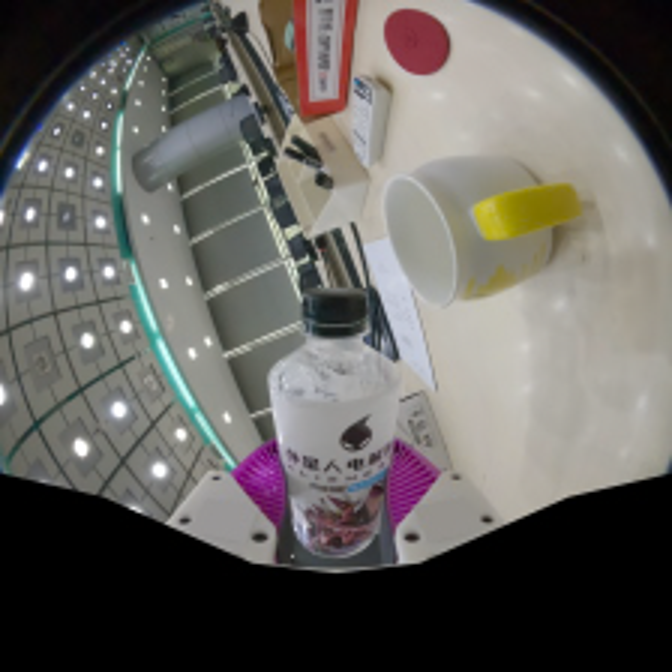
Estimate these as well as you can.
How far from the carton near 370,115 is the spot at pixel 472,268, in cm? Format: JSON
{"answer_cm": 22.8}
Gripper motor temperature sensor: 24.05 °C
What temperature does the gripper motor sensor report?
24.05 °C
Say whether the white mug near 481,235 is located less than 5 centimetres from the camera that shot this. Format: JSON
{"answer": false}
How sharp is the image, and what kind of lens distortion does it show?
Slightly soft, with strong fisheye distortion
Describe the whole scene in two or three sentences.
A wide fisheye view shows a gripper with purple fingers around a clear bottle with a dark cap. Beside it is a pale tabletop with a white mug that has a yellow handle, a flat round red item, some boxes and papers. On the left, a large indoor space stretches away with many bright lights.
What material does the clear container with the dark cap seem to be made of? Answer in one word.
Plastic
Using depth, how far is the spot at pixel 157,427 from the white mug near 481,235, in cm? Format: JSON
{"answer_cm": 318.7}
